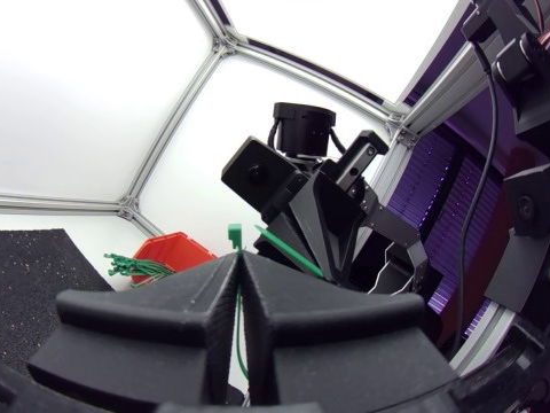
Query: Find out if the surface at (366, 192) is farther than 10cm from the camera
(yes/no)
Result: Yes
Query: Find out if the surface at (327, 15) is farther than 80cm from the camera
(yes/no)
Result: No
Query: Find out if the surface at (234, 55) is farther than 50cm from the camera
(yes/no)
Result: Yes
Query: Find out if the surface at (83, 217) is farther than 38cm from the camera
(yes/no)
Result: Yes
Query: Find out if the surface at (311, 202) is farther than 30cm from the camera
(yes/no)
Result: No
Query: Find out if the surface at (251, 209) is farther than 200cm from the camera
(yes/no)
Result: No
